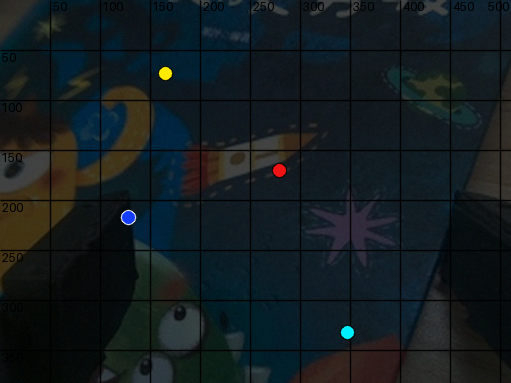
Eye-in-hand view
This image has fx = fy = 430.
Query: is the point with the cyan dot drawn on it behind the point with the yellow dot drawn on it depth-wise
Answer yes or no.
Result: no
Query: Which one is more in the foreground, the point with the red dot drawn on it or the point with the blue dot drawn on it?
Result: the point with the blue dot drawn on it
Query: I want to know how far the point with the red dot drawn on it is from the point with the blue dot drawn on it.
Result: ~4.7 cm
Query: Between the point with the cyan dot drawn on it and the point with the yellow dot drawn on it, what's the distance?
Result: ~11.3 cm
